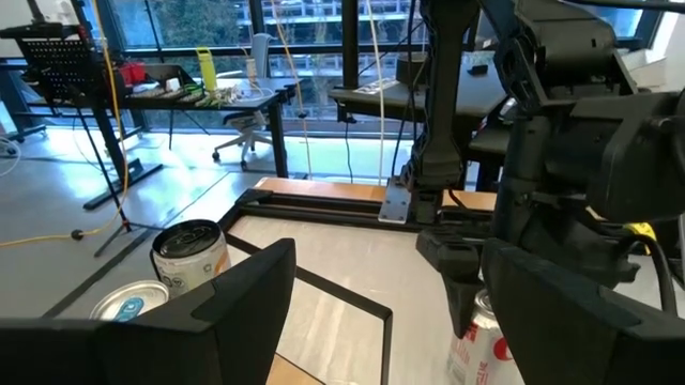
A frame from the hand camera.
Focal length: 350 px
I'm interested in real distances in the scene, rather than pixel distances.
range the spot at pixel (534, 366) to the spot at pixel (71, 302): 2.1 m.
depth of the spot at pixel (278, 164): 2.4 m.
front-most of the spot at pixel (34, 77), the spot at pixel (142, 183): The spot at pixel (34, 77).
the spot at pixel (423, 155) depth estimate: 0.6 m.
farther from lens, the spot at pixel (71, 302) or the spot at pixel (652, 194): The spot at pixel (71, 302).
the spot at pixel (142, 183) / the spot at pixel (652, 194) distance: 3.1 m.
